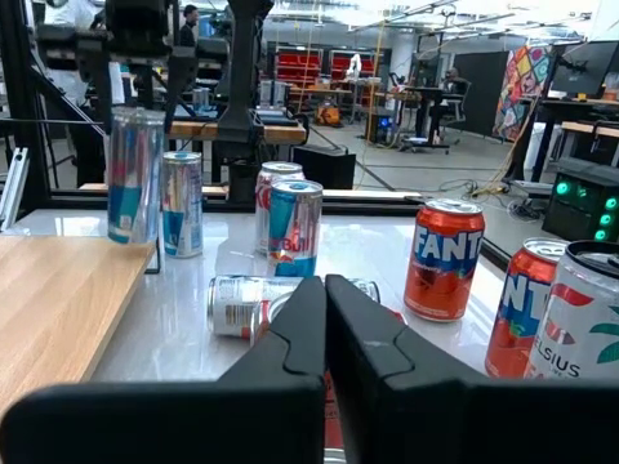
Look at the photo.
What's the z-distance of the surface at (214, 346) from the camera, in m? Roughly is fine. 0.37 meters, roughly.
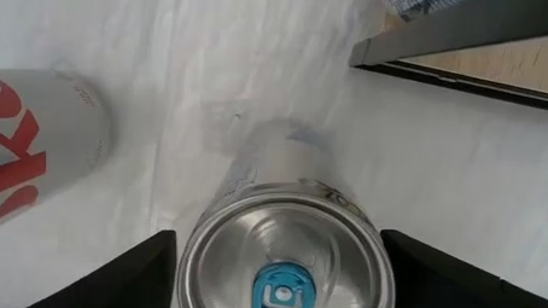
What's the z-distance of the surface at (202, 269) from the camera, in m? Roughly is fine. 0.09 meters, roughly.
